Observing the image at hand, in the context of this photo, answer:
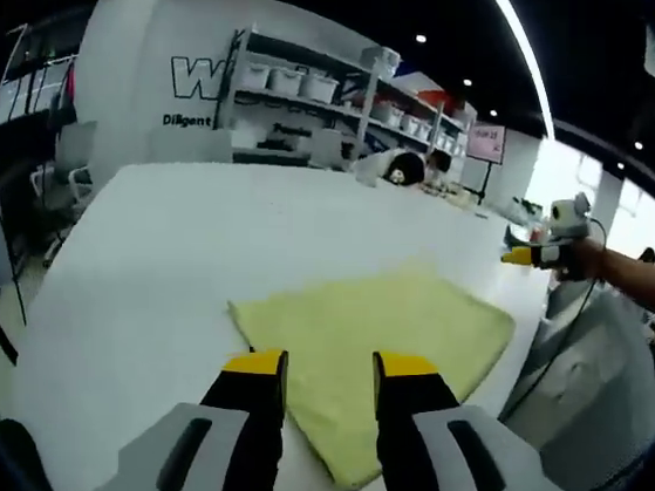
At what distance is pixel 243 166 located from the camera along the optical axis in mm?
978

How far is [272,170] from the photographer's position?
1.029 metres

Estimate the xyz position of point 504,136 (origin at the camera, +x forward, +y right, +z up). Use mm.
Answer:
(1575, 1510, 929)

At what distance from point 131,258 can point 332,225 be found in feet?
1.362

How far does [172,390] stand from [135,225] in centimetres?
34.7

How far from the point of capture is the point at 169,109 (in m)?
1.835

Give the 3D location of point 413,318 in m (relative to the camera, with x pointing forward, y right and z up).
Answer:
(0.311, 0.115, -0.098)

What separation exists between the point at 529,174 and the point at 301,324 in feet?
19.491

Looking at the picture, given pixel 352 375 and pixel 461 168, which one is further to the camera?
pixel 461 168

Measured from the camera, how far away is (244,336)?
9.01 inches

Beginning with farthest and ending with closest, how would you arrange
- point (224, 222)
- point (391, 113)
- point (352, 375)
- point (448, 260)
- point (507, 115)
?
1. point (507, 115)
2. point (391, 113)
3. point (448, 260)
4. point (224, 222)
5. point (352, 375)

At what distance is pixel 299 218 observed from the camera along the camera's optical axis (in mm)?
560

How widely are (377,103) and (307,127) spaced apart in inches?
42.12

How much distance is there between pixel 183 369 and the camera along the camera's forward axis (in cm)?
17.2

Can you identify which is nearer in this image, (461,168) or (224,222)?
(224,222)

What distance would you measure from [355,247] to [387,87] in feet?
9.966

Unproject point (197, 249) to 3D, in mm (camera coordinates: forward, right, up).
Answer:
(351, -203, -6)

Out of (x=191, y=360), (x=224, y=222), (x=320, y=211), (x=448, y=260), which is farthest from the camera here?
(x=320, y=211)

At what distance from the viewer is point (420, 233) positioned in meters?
0.666

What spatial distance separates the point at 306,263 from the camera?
1.283 ft

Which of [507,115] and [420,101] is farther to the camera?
[507,115]

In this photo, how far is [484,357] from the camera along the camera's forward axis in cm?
25.5

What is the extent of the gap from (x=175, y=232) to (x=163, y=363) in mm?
271
